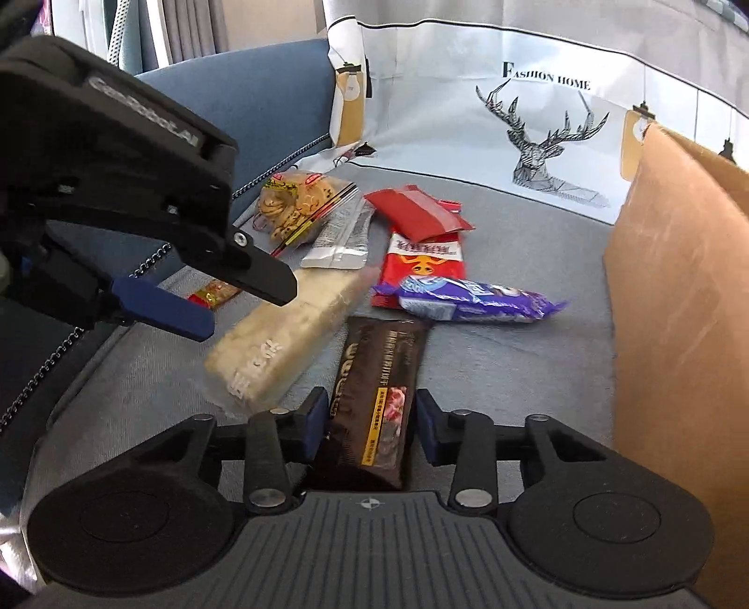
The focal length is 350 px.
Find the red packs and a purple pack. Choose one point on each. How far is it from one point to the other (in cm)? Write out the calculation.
Red packs: at (423, 263), depth: about 24.9 cm
Purple pack: at (468, 300), depth: about 19.9 cm
Gap across the image: about 3.4 cm
Depth gap = 24.9 - 19.9 = 5.0 cm
Distance = sqrt(gap across the image^2 + depth gap^2) = sqrt(3.4^2 + 5.0^2) = 6.0 cm
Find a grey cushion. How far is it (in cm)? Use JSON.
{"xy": [515, 356], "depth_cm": 19.5}
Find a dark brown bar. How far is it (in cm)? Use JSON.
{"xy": [374, 408], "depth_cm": 13.1}
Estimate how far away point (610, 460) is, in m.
0.061
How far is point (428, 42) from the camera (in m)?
0.388
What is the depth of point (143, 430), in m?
0.158
